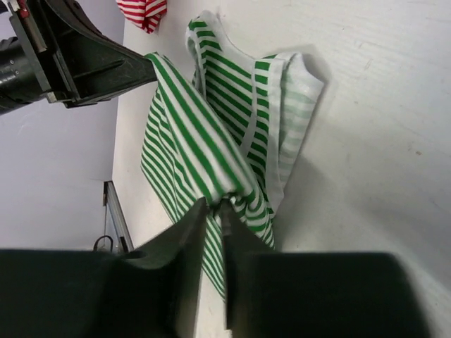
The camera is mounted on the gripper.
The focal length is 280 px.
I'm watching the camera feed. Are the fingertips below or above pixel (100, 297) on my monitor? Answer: above
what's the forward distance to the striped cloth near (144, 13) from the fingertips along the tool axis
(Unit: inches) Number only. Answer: 13.7
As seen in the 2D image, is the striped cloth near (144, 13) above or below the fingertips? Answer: above
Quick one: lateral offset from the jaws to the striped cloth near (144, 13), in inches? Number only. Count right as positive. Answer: -4.5
